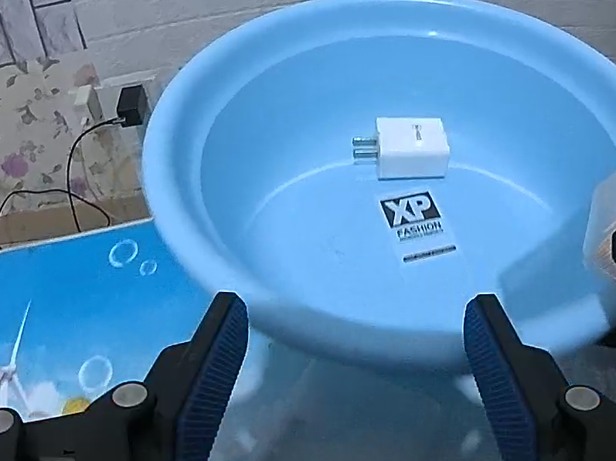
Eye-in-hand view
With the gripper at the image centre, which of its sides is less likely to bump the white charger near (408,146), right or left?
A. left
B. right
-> A
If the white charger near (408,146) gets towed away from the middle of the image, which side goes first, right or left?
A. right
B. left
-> A
